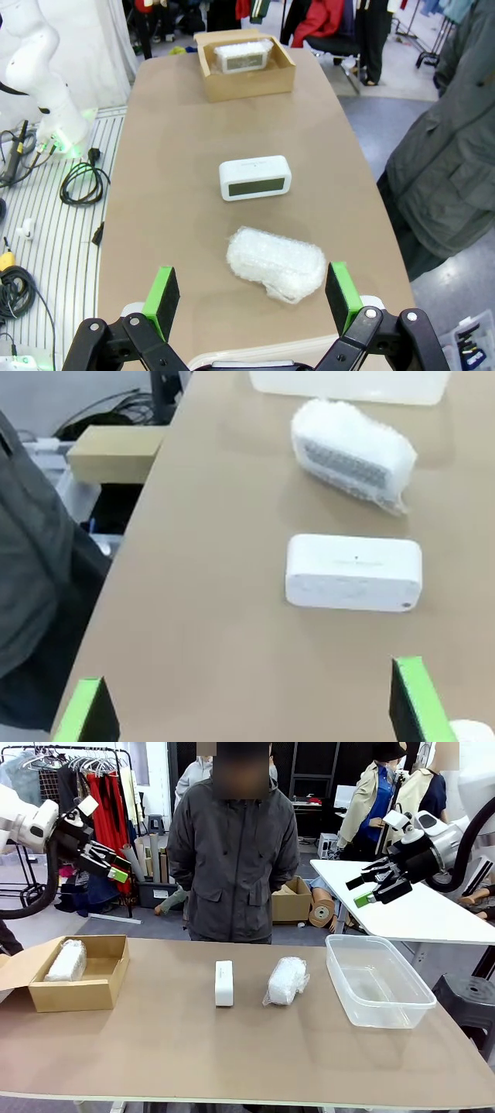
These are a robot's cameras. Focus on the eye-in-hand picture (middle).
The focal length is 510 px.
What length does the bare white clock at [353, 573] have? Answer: Approximately 13.3cm.
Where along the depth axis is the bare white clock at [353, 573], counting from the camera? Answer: Approximately 47.9cm.
